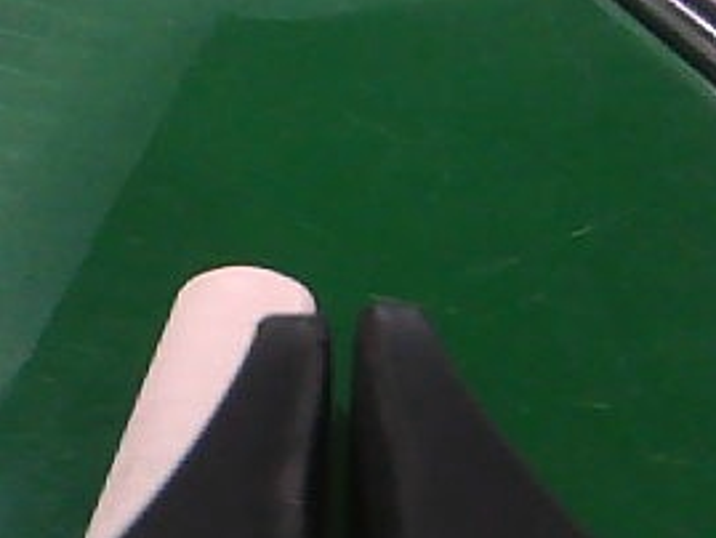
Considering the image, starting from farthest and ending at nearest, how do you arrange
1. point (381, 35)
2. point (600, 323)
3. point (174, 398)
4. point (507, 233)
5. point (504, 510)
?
point (381, 35), point (507, 233), point (600, 323), point (174, 398), point (504, 510)

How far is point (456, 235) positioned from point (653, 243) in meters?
0.064

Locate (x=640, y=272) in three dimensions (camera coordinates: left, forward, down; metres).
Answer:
(-0.090, 0.425, 0.001)

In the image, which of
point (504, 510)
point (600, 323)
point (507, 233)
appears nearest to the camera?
point (504, 510)

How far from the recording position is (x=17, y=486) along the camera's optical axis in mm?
373

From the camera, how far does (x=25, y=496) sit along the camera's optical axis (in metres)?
0.370

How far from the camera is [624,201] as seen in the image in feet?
1.471

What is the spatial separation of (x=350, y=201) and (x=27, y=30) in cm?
16.1

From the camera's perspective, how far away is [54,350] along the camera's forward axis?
0.405 m

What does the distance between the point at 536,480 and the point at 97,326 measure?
0.143m

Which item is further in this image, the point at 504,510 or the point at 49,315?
the point at 49,315

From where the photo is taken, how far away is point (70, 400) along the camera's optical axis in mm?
392

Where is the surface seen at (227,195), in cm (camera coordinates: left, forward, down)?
(4.5, 45.0, -2.5)

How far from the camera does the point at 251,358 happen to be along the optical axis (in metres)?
0.282

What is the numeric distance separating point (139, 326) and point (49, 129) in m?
0.103

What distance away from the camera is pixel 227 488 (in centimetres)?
9.2

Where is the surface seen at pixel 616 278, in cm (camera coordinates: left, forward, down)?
(-8.2, 42.4, 0.3)

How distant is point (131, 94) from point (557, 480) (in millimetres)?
218

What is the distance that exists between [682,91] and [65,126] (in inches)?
9.00

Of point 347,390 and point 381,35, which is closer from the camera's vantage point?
point 347,390

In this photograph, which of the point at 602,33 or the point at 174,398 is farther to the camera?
the point at 602,33

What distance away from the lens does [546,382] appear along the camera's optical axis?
39.6 cm

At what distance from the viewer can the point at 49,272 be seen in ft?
1.400
